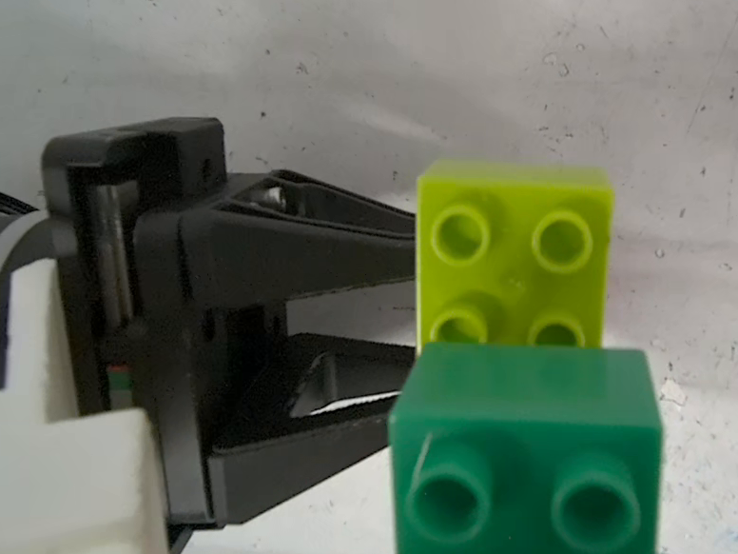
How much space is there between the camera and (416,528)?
0.076 m

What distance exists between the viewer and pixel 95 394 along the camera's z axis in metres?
0.161

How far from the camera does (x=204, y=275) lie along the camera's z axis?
0.157 metres

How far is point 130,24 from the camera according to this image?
0.241 m

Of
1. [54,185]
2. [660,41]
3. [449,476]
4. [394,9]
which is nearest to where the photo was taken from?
[449,476]

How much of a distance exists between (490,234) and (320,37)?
0.487ft

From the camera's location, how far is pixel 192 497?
172mm

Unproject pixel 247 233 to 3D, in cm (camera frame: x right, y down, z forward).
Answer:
(-2.5, -1.0, 15.6)

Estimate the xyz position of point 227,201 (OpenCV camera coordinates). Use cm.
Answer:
(-3.1, -1.7, 16.4)

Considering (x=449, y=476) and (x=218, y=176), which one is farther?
(x=218, y=176)

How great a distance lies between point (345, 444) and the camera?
0.588ft

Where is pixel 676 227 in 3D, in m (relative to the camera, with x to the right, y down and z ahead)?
(0.096, -0.014, 0.184)

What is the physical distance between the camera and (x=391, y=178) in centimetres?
21.6

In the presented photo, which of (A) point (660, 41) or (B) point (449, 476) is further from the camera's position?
(A) point (660, 41)

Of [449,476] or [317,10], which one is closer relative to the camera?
[449,476]

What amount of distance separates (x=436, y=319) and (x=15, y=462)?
0.193 ft

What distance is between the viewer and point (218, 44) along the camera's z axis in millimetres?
230

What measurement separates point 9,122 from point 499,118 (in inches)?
7.16

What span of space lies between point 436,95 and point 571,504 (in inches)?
6.10

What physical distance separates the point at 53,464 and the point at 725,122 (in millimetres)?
177

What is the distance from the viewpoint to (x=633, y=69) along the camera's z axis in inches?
7.07

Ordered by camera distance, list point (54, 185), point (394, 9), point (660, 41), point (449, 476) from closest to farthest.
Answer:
point (449, 476)
point (54, 185)
point (660, 41)
point (394, 9)
